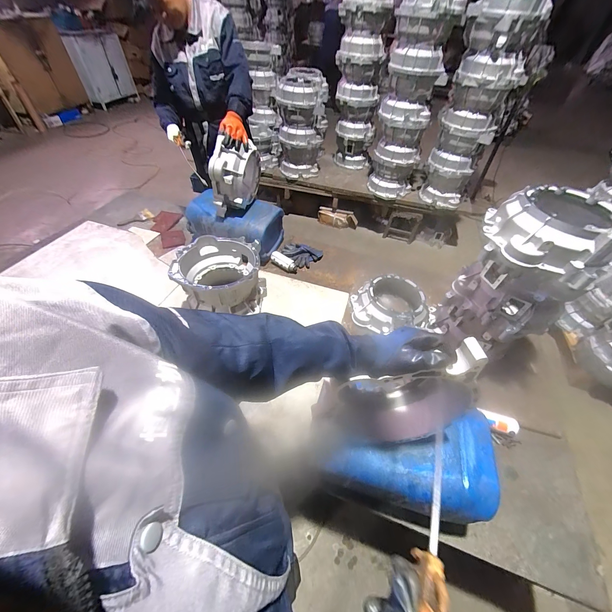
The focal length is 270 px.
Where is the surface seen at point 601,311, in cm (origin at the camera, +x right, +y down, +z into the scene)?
(161.6, 3.2, 149.6)

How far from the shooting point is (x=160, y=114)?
1350 millimetres

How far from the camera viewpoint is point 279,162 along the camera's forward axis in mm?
2293

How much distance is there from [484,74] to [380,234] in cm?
119.5

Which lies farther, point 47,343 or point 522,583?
point 522,583

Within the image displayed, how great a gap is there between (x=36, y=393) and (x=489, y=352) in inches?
49.96

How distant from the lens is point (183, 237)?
1.525 m

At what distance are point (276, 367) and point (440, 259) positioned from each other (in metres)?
2.351

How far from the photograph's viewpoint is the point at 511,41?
1.300 m

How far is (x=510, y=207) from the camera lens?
0.773 m

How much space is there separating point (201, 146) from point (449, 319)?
1454 millimetres

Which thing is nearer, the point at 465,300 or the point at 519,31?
the point at 465,300

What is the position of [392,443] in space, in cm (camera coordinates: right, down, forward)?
(21.5, 34.4, 67.6)

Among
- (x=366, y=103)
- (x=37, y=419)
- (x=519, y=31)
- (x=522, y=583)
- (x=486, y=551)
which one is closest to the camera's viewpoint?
(x=37, y=419)

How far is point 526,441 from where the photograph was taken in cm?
91.3

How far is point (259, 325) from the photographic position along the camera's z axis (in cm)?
36.2

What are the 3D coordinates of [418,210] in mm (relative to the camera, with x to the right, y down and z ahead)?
(885, -747, 2155)

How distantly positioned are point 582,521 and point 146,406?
47.43 inches

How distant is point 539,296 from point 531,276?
0.073 m

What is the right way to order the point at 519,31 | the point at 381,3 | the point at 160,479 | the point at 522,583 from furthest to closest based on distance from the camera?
the point at 381,3
the point at 519,31
the point at 522,583
the point at 160,479

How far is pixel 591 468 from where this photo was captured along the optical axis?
4.216 ft

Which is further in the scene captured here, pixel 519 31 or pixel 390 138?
pixel 390 138

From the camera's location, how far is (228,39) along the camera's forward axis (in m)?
1.157
